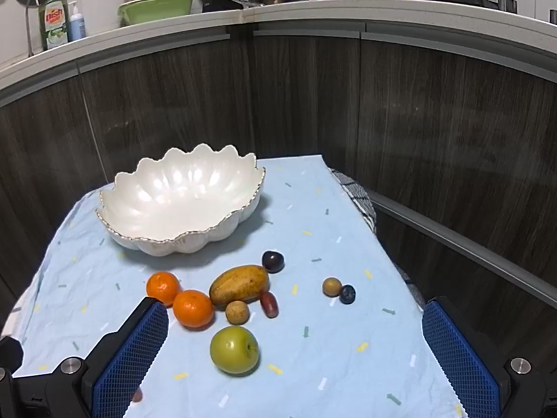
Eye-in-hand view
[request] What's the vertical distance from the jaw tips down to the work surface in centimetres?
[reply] 18.7 centimeters
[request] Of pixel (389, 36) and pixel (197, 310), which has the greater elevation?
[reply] Pixel (389, 36)
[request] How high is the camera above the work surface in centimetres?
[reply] 29.0 centimeters
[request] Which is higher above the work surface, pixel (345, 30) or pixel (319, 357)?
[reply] Pixel (345, 30)
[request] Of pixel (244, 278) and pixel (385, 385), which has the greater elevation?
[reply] Pixel (244, 278)
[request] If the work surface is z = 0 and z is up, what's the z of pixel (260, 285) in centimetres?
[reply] 2.0 centimeters
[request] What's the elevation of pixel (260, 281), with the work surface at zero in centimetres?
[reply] 2.2 centimeters
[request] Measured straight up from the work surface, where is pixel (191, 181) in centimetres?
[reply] 1.7 centimeters
